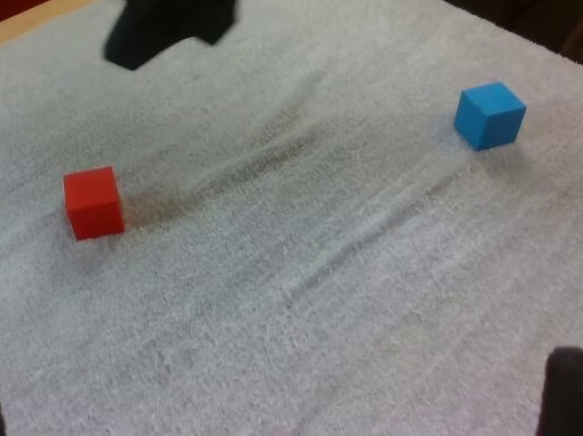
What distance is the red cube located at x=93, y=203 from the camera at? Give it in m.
0.510 m or so.

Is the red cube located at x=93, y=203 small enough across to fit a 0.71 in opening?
No.

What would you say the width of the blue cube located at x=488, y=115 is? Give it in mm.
Best guess: 61 mm.

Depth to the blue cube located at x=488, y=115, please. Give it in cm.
Roughly 58.2 cm from the viewpoint.

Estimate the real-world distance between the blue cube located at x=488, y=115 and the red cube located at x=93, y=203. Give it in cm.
Roughly 33.0 cm.

